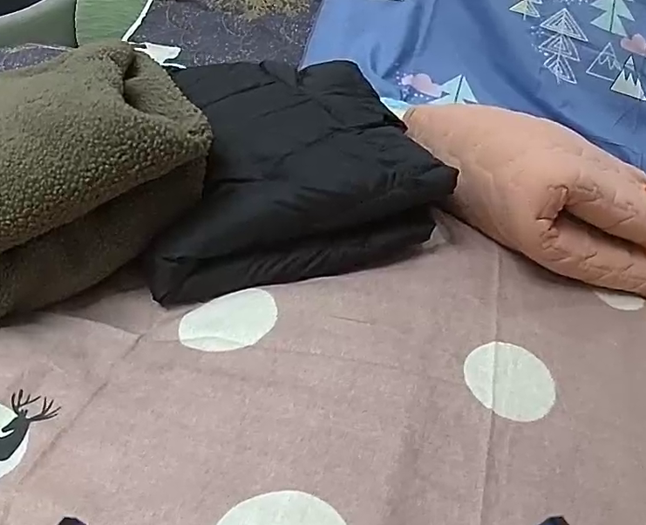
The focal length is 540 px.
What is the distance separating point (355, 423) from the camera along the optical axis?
0.292 m

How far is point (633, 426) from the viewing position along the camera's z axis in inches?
12.49

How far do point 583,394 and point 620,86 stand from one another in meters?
0.934

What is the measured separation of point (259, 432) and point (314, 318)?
0.339ft

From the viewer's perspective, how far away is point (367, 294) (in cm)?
38.9

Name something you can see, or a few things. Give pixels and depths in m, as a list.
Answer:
- olive fleece [49, 191]: 0.312 m
- pink quilted jacket [554, 200]: 0.384 m
- black jacket [302, 182]: 0.390 m
- pink dotted sheet [310, 409]: 0.298 m

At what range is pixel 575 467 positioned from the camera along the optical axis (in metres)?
0.284

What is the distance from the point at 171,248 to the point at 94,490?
182 millimetres

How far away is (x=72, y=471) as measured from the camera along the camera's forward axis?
25.5cm

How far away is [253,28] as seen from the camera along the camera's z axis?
3.752 feet

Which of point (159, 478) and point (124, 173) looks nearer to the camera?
point (159, 478)

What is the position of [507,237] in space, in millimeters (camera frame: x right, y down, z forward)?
(156, -25, 438)

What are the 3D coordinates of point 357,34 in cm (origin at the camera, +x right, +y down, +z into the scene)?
(7.3, -48.1, 105.2)

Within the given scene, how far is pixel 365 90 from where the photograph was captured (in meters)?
0.515

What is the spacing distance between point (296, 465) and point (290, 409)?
0.129ft

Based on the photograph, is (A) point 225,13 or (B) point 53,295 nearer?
(B) point 53,295

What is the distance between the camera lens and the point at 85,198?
327 mm

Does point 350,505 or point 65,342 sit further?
point 65,342
